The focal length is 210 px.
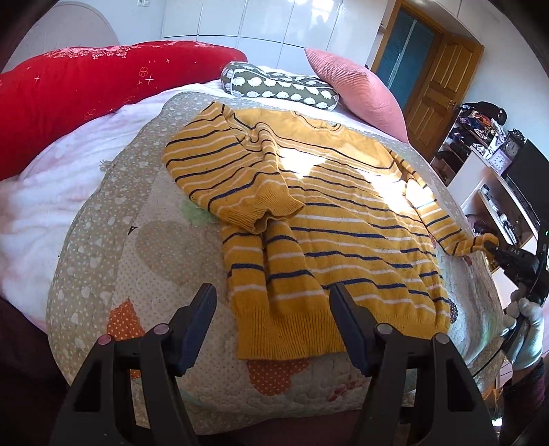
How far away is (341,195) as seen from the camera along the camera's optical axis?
0.323m

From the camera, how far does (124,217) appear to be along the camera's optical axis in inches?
8.19

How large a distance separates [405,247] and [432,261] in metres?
0.054

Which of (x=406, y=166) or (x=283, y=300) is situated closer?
(x=283, y=300)

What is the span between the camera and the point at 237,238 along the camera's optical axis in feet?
0.681

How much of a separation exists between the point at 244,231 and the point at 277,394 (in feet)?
0.535

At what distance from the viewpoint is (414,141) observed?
221.5 cm

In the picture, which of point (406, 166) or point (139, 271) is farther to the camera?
point (406, 166)

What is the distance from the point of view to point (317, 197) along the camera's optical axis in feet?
0.951

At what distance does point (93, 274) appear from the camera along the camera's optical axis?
157 millimetres

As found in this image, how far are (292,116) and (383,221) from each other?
337mm

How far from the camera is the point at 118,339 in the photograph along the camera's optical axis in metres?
0.131

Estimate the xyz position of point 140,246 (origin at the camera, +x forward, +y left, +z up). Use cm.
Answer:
(18.9, 13.8, -1.6)

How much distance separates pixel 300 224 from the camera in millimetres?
259

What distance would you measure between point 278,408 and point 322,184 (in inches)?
12.37

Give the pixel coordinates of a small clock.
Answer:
[512, 148]

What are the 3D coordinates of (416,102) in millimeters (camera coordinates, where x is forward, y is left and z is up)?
(2076, -2059, 1849)

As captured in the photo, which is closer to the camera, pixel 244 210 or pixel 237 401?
pixel 237 401
